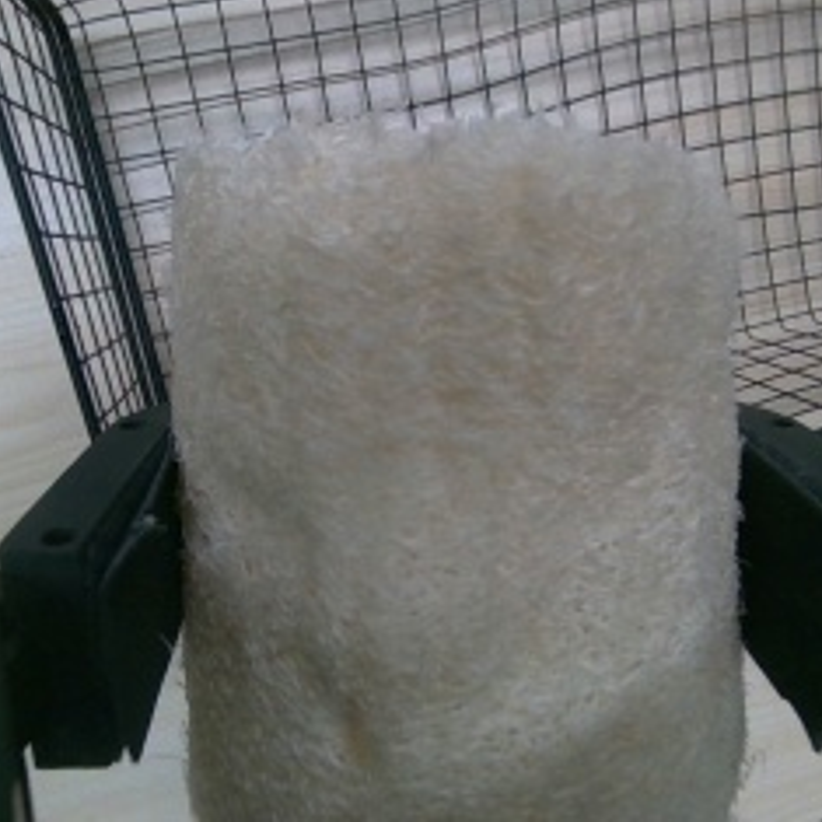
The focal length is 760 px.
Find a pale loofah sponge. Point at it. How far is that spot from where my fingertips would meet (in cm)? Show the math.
Where the fingertips would meet: pixel (443, 446), depth ≈ 11.2 cm
Pale loofah sponge: pixel (452, 397), depth ≈ 6.7 cm
Forward = object depth − fingertip depth = 6.7 − 11.2 = -4.5 cm
Right of the fingertips ≈ -0.3 cm
Down from the fingertips ≈ -0.7 cm
Total distance = √(forward² + right² + down²) = √((-4.5)² + (-0.3)² + (-0.7)²) = 4.6 cm
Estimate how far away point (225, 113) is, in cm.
22.9
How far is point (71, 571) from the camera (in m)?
0.06
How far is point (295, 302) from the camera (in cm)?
6.7
